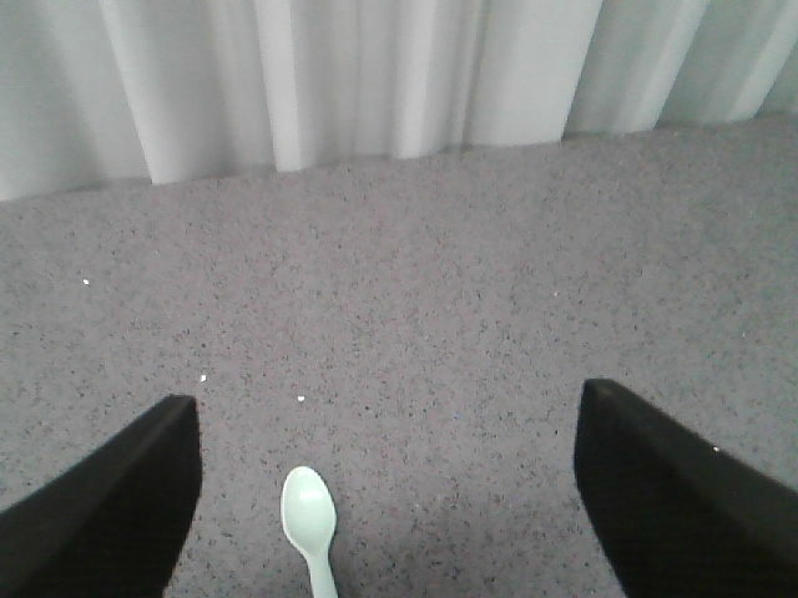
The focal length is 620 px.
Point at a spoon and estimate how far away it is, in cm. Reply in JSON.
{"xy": [306, 505], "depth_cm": 39.5}
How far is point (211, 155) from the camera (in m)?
0.634
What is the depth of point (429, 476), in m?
0.422
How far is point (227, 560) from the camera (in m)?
0.384
